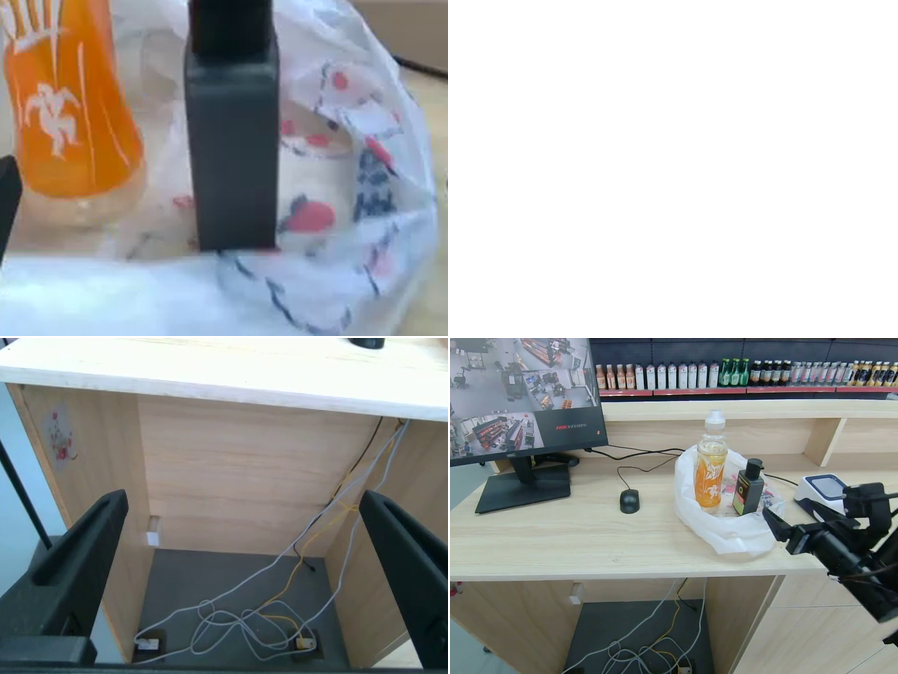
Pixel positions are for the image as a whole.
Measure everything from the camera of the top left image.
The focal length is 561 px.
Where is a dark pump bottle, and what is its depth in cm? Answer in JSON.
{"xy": [231, 128], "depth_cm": 21.0}
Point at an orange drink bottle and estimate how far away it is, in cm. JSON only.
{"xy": [56, 111], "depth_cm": 25.1}
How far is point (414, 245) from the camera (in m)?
0.22
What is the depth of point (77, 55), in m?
0.24
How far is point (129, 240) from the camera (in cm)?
27.9
